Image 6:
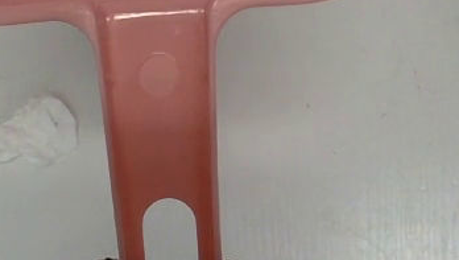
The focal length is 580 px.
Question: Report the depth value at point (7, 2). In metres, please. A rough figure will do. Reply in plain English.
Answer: Point (7, 2) lies at roughly 0.13m from the camera.

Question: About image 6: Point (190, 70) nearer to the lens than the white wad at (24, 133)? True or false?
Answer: True.

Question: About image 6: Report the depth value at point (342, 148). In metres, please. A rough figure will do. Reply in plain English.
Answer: Point (342, 148) has a depth from the camera of 0.30m.

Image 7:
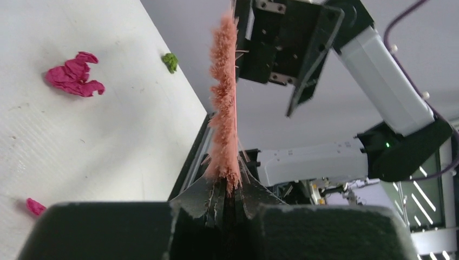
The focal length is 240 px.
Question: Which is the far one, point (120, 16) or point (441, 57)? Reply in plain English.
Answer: Of point (120, 16) and point (441, 57), the camera is farther from point (441, 57).

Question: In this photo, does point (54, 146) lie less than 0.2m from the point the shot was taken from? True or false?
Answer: False.

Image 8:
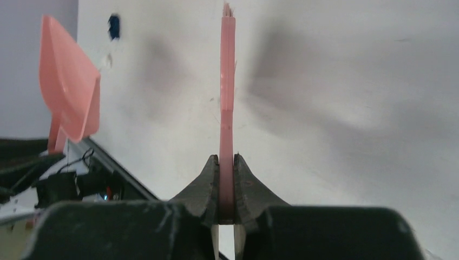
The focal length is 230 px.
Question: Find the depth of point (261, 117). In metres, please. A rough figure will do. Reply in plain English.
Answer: The distance from the camera to point (261, 117) is 0.31m.

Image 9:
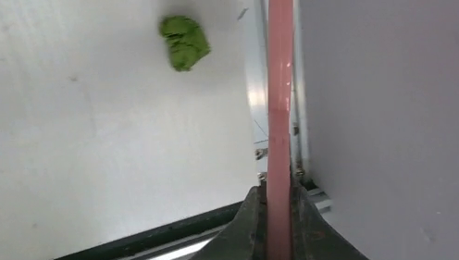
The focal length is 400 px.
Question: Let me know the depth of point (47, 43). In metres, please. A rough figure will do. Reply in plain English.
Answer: In this image, the depth of point (47, 43) is roughly 0.32m.

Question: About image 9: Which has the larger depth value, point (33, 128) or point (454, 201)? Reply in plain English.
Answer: Between point (33, 128) and point (454, 201), the greater distance from the camera belongs to point (33, 128).

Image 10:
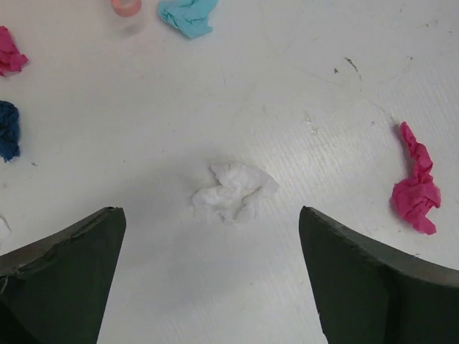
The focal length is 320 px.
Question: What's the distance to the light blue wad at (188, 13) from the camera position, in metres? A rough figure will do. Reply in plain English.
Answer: From where the picture was taken, the light blue wad at (188, 13) is about 0.30m away.

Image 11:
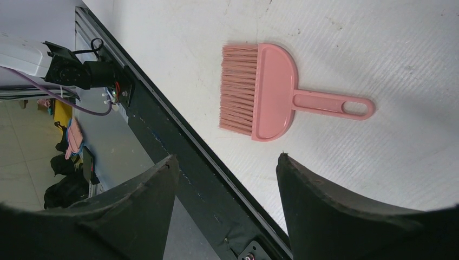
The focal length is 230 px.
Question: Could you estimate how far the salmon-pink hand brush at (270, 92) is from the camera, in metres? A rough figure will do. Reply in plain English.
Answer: The camera sees the salmon-pink hand brush at (270, 92) at a depth of 0.28m.

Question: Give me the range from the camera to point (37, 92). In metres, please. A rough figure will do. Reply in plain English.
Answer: Point (37, 92) lies at roughly 0.77m from the camera.

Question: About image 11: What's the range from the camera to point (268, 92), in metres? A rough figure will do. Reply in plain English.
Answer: Point (268, 92) has a depth from the camera of 0.28m.

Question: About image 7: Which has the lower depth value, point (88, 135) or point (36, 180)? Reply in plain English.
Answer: Of the two, point (88, 135) and point (36, 180), the one nearest the camera is point (36, 180).

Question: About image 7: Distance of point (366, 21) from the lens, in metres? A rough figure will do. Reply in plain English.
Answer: Point (366, 21) lies at roughly 0.31m from the camera.

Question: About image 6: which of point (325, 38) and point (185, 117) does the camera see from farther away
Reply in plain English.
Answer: Of the two, point (325, 38) and point (185, 117), the farther is point (325, 38).

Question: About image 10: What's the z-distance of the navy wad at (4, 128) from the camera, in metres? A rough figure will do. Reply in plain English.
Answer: The distance between the lens and the navy wad at (4, 128) is 0.29m.

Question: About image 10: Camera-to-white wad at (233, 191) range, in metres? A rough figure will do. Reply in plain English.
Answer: Looking through the camera, the white wad at (233, 191) is about 0.30m away.

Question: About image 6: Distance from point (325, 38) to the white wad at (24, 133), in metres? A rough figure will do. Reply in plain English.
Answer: Between the white wad at (24, 133) and point (325, 38), the distance is 0.18m.

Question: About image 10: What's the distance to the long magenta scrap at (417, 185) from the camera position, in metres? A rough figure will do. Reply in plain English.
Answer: The long magenta scrap at (417, 185) appears at a camera distance of 0.29m.

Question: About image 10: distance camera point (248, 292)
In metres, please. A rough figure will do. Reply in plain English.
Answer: Point (248, 292) lies at roughly 0.30m from the camera.

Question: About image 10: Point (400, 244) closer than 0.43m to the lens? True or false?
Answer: True.

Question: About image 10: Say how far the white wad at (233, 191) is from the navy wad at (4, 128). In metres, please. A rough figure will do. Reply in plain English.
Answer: The real-world distance between the white wad at (233, 191) and the navy wad at (4, 128) is approximately 0.23m.

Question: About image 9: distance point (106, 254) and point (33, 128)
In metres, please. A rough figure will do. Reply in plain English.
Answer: The vector from point (106, 254) to point (33, 128) has a length of 0.14m.

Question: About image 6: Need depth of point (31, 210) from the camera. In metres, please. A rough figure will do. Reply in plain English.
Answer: From where the picture was taken, point (31, 210) is about 0.32m away.

